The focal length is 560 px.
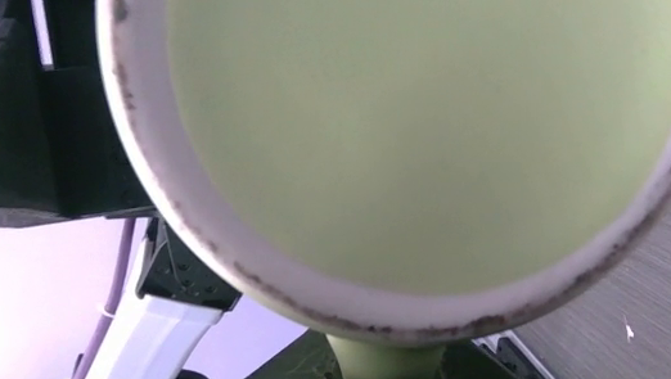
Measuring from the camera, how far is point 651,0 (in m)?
0.068

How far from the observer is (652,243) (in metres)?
0.417

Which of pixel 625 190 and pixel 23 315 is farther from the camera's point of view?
pixel 23 315

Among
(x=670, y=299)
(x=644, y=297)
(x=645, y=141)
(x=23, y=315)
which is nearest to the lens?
(x=645, y=141)

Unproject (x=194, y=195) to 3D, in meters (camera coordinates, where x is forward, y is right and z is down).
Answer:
(0.070, -0.017, 0.001)

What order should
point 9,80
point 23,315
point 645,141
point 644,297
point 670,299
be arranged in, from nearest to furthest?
point 645,141 → point 9,80 → point 670,299 → point 644,297 → point 23,315

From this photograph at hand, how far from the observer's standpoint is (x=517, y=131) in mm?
69

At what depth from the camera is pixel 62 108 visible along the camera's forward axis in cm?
18.8

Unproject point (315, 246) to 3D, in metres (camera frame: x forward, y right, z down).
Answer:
(0.071, -0.002, 0.007)

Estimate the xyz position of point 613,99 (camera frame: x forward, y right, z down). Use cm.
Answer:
(6.8, 3.6, -1.2)

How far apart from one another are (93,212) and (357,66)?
0.485 ft

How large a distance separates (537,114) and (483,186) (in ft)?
0.037

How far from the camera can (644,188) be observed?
6.8 centimetres

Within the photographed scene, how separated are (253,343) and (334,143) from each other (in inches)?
31.80

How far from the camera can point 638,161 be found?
6.8 centimetres

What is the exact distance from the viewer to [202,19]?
71 mm

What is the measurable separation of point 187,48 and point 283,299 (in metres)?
0.033

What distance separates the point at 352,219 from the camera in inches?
2.79

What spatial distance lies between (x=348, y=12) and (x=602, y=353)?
501 millimetres

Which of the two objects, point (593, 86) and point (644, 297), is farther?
point (644, 297)

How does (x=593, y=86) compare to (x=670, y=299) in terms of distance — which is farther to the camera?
(x=670, y=299)

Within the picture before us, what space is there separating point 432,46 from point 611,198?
3.0cm

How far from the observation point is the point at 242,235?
70mm
